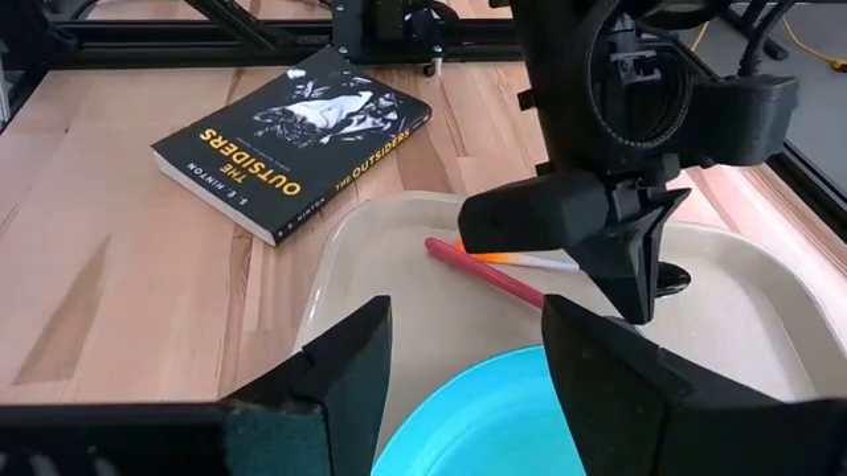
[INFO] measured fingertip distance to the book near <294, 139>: 316mm
